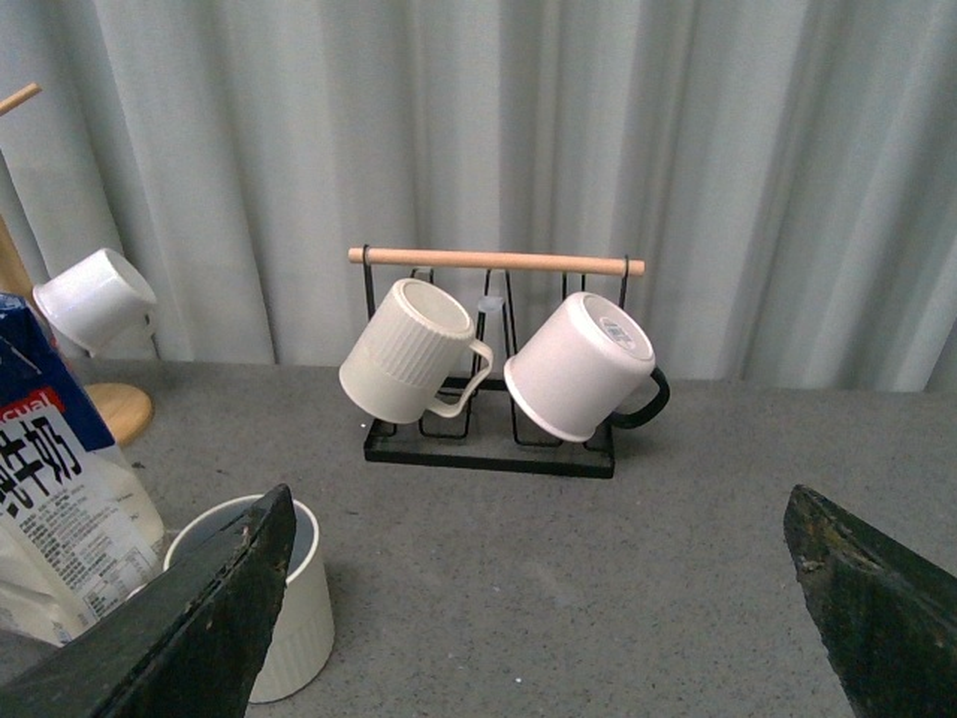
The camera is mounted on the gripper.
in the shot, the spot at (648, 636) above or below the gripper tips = below
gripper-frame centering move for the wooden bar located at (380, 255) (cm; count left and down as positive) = (9.5, 10.5)
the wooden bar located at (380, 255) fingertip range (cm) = 44.1
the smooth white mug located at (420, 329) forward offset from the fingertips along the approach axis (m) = 0.325
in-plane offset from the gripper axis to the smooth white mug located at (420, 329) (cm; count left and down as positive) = (5.3, 13.1)
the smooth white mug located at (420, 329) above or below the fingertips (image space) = above
